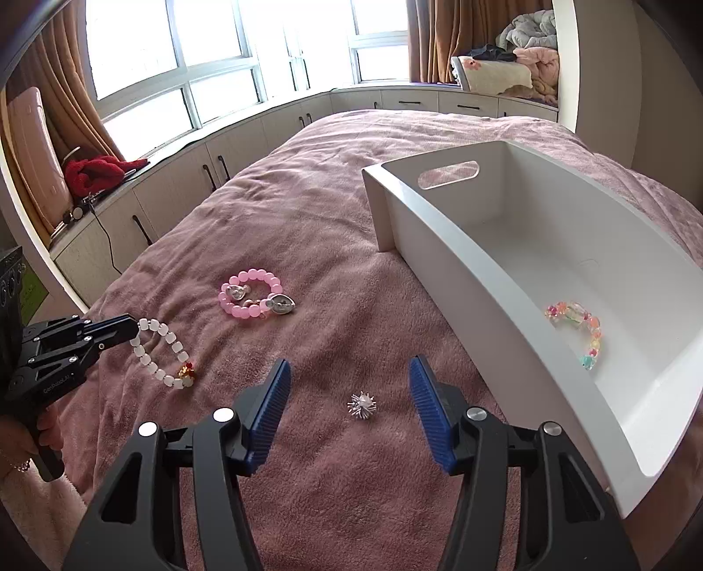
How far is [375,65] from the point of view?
164.7cm

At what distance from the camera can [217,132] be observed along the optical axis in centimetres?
85.3

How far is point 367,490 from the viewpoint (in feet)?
0.446

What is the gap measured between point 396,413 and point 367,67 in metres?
2.483

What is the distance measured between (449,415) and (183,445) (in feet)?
0.279

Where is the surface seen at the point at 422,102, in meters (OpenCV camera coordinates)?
(0.421, -1.130, 1.276)

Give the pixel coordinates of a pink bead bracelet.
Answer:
[251, 295]

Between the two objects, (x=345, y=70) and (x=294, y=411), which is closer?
(x=294, y=411)

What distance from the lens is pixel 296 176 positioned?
427mm

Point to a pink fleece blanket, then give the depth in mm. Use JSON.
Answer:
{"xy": [308, 220], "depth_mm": 340}

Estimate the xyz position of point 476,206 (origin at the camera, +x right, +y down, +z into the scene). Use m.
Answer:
(0.147, -0.101, 0.281)

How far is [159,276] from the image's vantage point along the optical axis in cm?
31.2

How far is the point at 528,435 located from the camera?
0.218 feet

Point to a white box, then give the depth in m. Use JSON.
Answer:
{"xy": [505, 281], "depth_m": 0.105}

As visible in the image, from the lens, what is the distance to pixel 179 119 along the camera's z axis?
1166 mm

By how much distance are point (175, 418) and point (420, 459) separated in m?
0.202

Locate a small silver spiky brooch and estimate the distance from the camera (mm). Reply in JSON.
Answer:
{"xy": [363, 406], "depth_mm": 177}

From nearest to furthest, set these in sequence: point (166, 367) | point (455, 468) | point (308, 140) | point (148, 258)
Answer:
point (455, 468), point (166, 367), point (148, 258), point (308, 140)

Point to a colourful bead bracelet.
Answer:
(578,330)

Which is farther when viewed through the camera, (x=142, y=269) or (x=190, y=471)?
(x=142, y=269)

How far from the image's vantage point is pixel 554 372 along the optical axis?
7.2cm

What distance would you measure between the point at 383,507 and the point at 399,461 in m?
0.033
